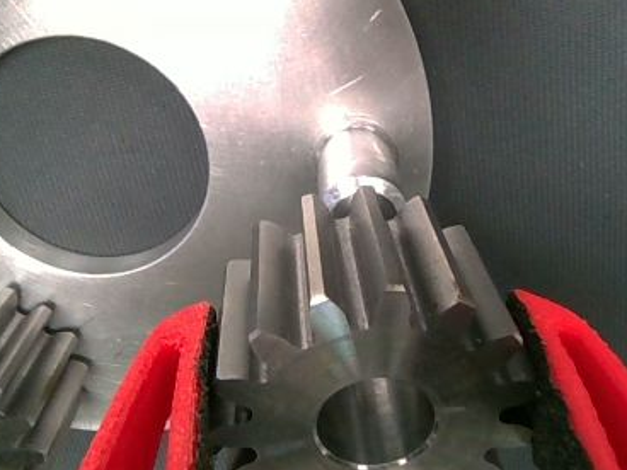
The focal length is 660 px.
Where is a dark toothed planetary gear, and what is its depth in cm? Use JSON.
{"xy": [372, 360], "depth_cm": 8.0}
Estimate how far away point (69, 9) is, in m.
0.120
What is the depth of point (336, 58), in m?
0.124
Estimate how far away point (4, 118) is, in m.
0.134
